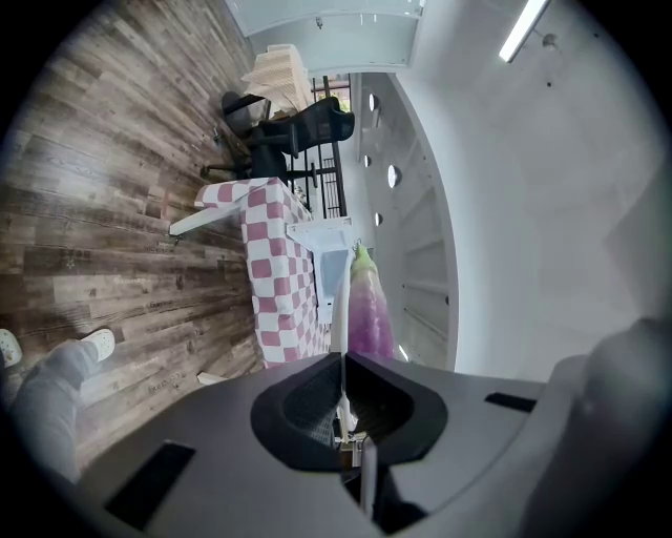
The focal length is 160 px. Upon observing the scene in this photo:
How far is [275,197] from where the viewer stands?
537 millimetres

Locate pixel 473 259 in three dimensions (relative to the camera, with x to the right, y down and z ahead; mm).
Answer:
(1555, -141, 1499)

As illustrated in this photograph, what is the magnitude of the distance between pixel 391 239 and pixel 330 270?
5058 millimetres

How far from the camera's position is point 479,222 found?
59.01 inches

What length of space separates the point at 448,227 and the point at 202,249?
7.631 feet

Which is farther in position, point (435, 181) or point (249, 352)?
point (435, 181)

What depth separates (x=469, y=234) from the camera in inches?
59.27

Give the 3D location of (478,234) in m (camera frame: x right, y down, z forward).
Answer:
(1.669, -0.434, 1.498)

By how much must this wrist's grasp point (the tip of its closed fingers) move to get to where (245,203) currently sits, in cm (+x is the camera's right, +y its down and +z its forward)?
(-37.3, -32.2, 43.8)

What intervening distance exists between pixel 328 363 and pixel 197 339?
1.19 m

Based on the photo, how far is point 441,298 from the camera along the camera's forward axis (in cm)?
339.7

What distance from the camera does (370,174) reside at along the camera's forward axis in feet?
17.58

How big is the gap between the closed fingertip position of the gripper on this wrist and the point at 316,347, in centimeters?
82.3

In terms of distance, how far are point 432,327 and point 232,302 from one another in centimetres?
442.9

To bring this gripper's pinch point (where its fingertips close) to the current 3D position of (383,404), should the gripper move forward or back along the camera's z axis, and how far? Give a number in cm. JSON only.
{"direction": "back", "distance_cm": 4.4}

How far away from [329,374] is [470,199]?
2.37 meters

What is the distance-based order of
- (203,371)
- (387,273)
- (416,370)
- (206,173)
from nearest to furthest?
(416,370), (203,371), (206,173), (387,273)

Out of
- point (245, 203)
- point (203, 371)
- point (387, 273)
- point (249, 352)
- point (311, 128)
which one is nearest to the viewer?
point (245, 203)

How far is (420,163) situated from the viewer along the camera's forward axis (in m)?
3.32

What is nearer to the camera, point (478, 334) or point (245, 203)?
point (245, 203)

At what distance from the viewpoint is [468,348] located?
1.47m

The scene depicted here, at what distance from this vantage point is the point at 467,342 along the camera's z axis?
58.20 inches

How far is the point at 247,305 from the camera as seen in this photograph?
1361 millimetres

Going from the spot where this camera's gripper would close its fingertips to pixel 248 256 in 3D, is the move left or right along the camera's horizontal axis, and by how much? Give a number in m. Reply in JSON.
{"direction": "left", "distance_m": 0.347}

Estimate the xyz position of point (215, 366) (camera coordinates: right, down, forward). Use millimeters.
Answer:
(-866, 676, 863)

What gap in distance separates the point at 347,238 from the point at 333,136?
3.702 ft
